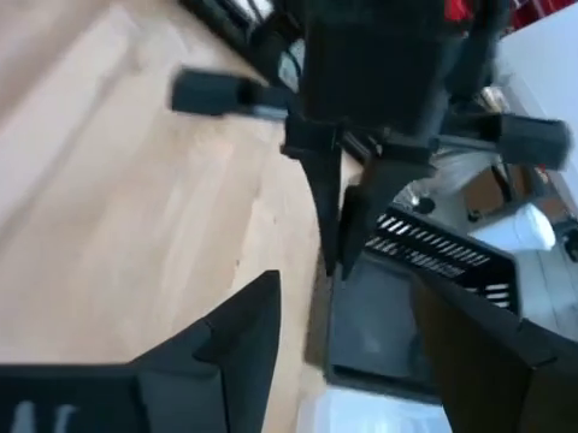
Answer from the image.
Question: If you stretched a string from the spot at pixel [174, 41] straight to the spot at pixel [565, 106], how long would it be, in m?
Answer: 0.436

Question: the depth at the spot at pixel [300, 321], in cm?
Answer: 44.5

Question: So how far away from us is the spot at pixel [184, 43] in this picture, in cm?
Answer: 48.6

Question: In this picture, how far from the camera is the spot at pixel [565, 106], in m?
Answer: 0.372

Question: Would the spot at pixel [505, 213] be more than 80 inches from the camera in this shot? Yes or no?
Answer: yes

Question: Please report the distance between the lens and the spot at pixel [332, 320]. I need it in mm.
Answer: 197

